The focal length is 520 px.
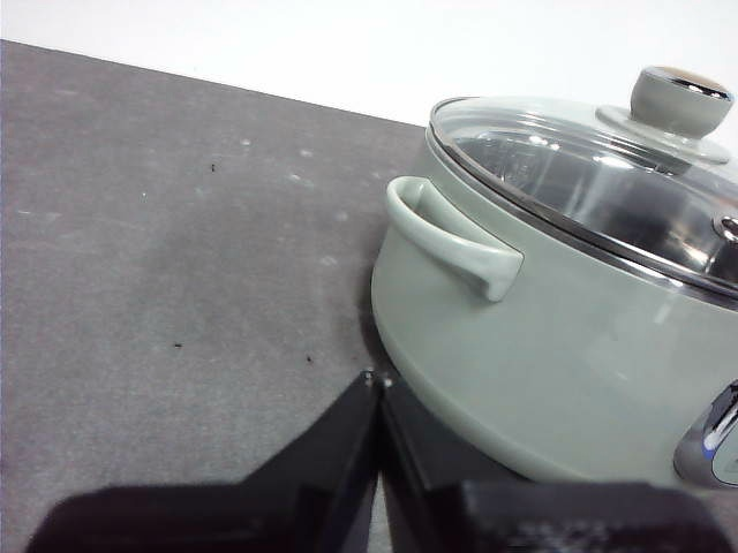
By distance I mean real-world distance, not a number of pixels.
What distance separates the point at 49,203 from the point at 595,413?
1.234ft

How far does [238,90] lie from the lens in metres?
0.696

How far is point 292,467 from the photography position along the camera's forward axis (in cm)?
8.3

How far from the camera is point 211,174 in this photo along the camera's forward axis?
47.6 centimetres

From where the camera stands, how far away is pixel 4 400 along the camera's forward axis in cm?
24.0

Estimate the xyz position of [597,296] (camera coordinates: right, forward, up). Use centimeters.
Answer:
(8.6, 20.5, -0.8)

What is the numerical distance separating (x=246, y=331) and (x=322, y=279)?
8.3 centimetres

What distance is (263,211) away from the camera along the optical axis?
446 millimetres

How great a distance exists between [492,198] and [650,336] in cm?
8.3

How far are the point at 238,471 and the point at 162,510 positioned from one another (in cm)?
20.2

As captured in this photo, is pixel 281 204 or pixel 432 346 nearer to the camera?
pixel 432 346

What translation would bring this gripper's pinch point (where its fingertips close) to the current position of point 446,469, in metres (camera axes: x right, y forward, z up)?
(0.011, -0.051, -0.003)

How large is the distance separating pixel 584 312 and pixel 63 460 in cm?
22.6

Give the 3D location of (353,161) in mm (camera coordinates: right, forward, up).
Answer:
(-28, 599, 132)

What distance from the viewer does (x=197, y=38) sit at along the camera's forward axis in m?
0.674

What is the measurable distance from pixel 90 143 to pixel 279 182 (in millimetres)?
167

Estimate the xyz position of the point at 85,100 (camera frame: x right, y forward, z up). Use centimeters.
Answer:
(-29.9, 54.0, 18.2)

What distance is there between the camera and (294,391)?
288 mm

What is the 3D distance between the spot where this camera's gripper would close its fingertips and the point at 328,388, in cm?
16.9

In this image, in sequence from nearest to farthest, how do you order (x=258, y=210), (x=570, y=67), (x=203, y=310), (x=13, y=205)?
(x=203, y=310) < (x=13, y=205) < (x=258, y=210) < (x=570, y=67)

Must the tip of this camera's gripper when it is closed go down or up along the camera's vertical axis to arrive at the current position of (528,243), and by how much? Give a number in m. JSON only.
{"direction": "up", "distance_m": 0.041}

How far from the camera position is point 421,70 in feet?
2.509

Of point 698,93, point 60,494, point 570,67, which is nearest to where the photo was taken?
point 60,494

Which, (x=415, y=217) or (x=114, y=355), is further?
(x=114, y=355)

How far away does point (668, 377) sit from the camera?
20.9cm

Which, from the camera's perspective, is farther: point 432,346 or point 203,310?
point 203,310

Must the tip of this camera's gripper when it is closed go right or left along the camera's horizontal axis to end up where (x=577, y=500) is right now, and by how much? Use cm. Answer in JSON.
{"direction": "right", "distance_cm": 2.1}
